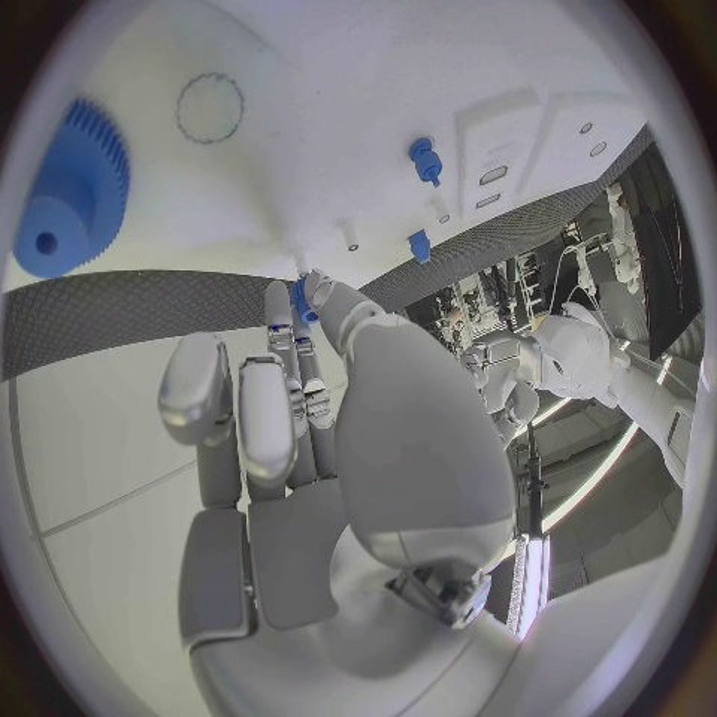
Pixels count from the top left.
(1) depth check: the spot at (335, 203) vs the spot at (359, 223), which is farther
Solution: The spot at (359, 223)
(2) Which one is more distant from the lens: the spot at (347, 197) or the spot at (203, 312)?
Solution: The spot at (203, 312)
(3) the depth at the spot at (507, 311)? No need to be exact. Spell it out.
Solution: Twenty-four inches
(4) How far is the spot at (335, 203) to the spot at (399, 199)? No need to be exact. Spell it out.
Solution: Two inches
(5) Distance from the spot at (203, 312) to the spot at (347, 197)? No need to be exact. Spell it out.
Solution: Seven inches
